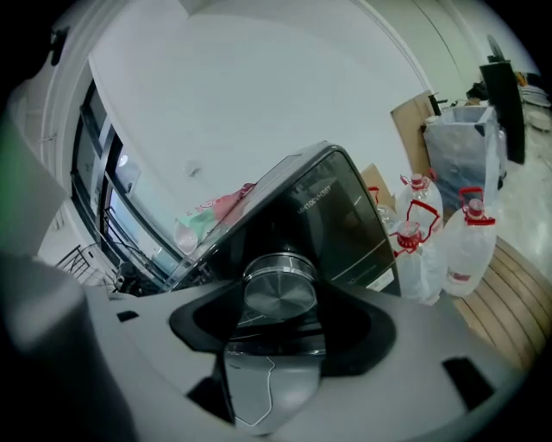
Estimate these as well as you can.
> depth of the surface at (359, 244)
~9.7 cm
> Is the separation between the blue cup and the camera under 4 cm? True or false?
Not in the image
